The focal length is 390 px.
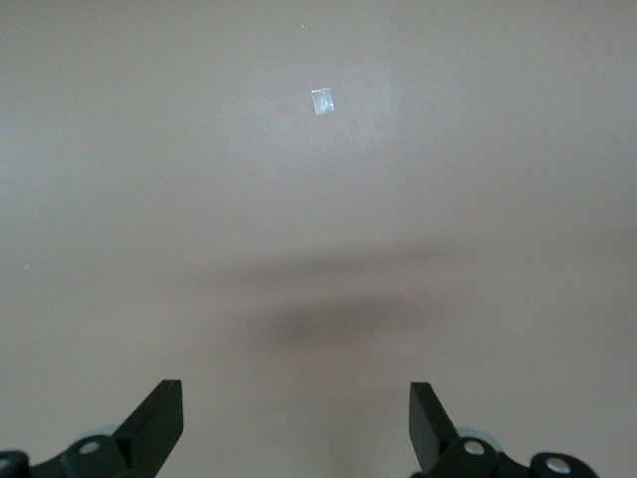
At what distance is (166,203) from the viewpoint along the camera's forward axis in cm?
52.0

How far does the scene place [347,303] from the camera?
1.775ft

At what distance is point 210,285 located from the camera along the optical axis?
54.2cm

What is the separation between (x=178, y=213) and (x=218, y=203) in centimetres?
5.7

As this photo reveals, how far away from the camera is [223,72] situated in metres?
0.48

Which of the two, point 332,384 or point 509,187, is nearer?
point 509,187

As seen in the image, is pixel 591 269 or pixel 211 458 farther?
pixel 211 458

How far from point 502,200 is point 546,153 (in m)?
0.08

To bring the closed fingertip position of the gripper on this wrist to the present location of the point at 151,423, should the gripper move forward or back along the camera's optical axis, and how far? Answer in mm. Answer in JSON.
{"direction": "back", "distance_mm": 42}

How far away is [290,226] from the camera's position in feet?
1.71

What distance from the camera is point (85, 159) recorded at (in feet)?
1.68

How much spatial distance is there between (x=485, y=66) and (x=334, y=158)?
0.22 meters

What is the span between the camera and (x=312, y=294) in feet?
1.77

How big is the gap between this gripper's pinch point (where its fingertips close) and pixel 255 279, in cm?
38.3

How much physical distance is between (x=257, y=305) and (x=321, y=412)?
193mm

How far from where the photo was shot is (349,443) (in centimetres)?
58.7

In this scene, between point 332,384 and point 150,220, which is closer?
point 150,220

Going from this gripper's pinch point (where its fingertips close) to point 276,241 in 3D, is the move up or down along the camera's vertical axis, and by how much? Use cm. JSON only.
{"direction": "up", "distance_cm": 6.5}

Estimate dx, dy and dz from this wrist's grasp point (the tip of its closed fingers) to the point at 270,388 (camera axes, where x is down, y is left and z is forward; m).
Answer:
(0.154, 0.066, 0.408)

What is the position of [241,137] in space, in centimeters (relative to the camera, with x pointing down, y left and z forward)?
(-13.6, 10.4, 49.9)

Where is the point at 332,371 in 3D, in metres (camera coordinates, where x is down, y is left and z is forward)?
(0.188, -0.017, 0.564)

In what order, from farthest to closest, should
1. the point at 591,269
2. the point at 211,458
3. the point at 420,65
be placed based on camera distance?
1. the point at 211,458
2. the point at 591,269
3. the point at 420,65

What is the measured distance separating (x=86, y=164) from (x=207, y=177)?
0.17 metres

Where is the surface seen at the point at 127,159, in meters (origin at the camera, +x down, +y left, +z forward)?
(-0.111, 0.257, 0.510)

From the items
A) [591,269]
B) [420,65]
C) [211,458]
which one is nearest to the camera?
[420,65]

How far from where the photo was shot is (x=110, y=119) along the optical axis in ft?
1.64

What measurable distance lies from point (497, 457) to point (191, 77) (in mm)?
514
